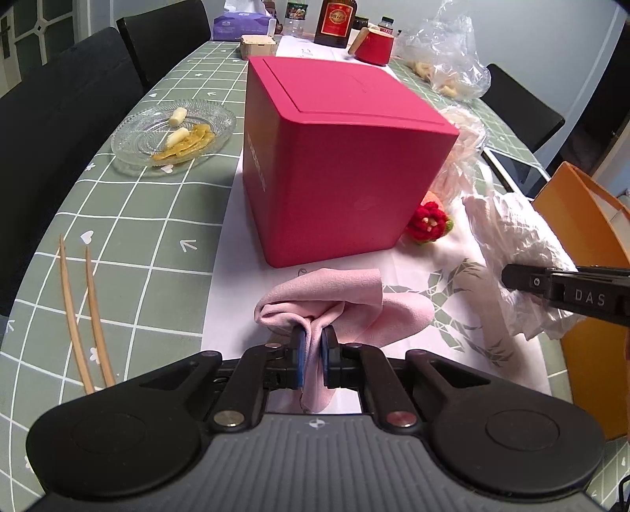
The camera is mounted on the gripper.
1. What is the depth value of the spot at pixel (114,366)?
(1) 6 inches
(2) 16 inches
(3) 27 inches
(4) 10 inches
1
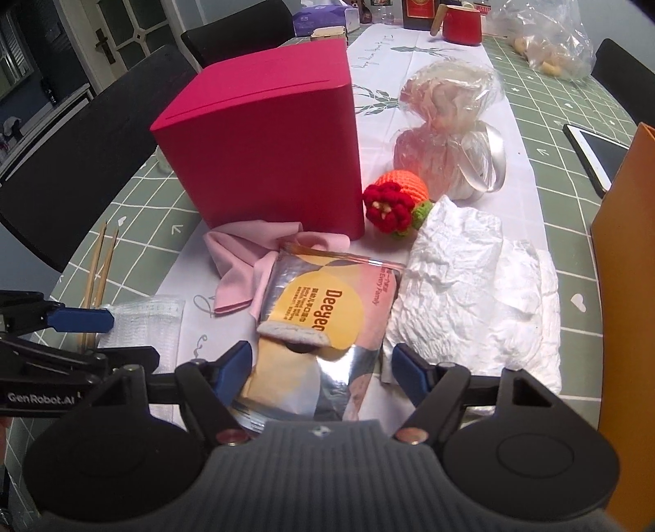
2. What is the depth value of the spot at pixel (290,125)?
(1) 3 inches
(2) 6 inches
2
